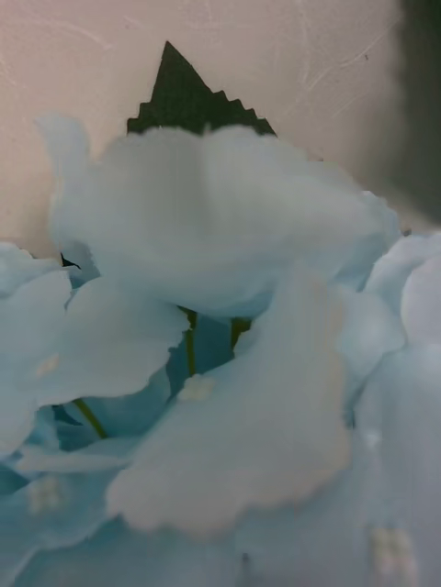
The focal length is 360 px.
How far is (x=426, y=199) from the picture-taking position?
102mm

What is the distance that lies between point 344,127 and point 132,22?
0.177 feet

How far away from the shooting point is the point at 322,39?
0.269 ft

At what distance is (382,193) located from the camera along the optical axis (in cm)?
9.9

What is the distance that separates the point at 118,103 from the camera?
0.08m

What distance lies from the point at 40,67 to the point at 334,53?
0.07 m

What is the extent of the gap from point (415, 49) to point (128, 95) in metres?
0.07

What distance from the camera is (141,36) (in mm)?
75

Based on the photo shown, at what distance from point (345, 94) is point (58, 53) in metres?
0.07

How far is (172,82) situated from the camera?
0.257ft

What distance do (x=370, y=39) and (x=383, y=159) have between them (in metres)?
0.03

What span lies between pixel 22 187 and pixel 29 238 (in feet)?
0.04

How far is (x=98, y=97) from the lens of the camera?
77 mm

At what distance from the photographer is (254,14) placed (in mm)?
77

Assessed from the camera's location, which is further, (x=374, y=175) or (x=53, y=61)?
(x=374, y=175)

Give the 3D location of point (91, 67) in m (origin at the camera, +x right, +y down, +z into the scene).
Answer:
(-0.027, -0.048, 0.075)

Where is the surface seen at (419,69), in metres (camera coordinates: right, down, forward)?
(0.050, -0.056, 0.089)

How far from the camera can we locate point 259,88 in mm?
83

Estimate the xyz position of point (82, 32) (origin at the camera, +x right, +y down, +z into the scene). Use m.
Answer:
(-0.028, -0.053, 0.072)

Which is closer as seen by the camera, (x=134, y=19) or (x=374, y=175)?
(x=134, y=19)
